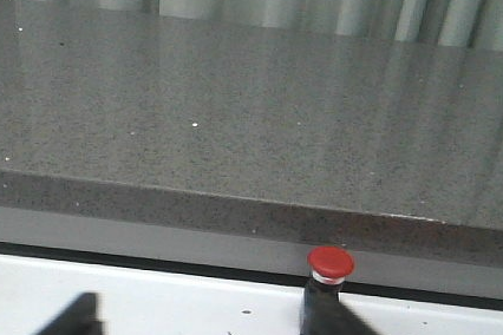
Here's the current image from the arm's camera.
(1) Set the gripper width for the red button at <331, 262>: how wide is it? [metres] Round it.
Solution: 0.04m
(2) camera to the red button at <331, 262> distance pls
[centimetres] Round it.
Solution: 49cm
